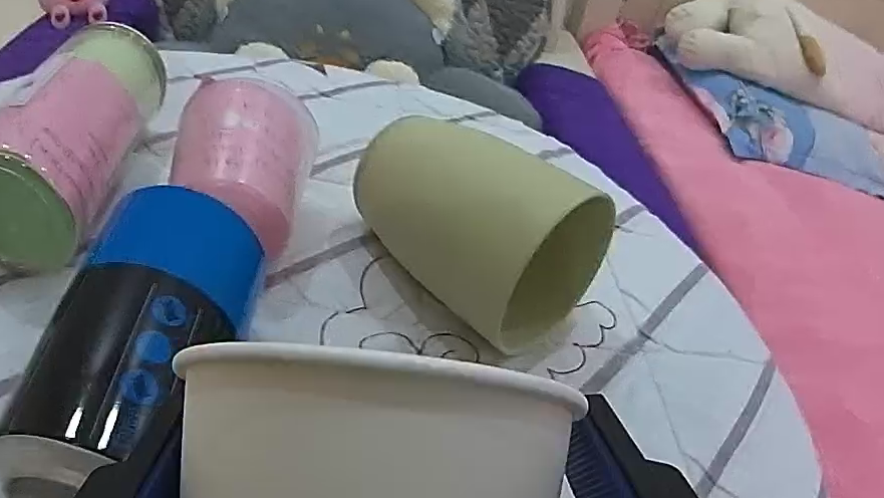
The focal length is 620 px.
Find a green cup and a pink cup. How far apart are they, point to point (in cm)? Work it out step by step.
Green cup: at (486, 226), depth ≈ 23.0 cm
Pink cup: at (245, 156), depth ≈ 24.6 cm
Offset in the image plane ≈ 9.9 cm
Depth offset = 24.6 − 23.0 = 1.6 cm
Total distance = √(offset in the image plane² + depth offset²) = √(9.9² + 1.6²) = 10.0 cm
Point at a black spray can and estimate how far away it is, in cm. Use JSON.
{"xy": [134, 336], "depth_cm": 15.7}
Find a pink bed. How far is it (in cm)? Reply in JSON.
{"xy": [847, 286], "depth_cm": 62.9}
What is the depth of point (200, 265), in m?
0.187
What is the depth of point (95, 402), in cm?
13.9
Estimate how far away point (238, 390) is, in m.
0.081
